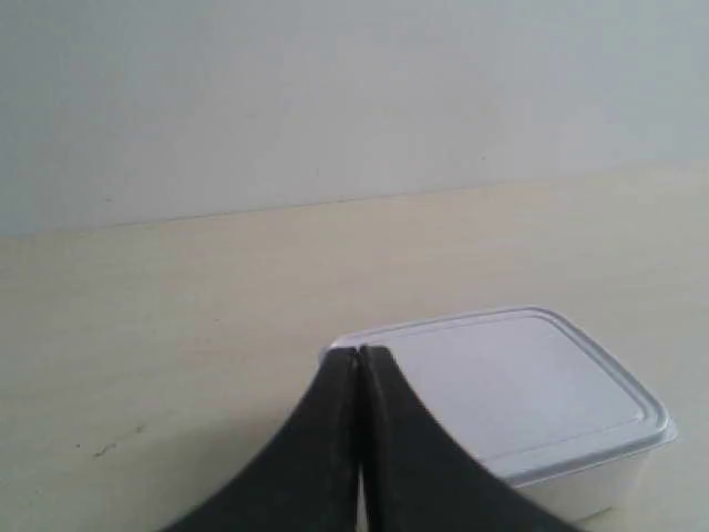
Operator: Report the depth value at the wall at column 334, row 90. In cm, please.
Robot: 65.9 centimetres
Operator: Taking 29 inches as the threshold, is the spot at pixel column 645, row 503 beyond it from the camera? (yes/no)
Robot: no
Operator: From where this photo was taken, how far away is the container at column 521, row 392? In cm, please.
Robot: 31.8 centimetres
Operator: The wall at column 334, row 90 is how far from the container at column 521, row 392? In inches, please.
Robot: 17.8 inches
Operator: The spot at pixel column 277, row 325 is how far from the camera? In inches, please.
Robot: 19.2 inches
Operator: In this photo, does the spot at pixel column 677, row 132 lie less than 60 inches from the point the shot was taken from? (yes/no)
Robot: yes
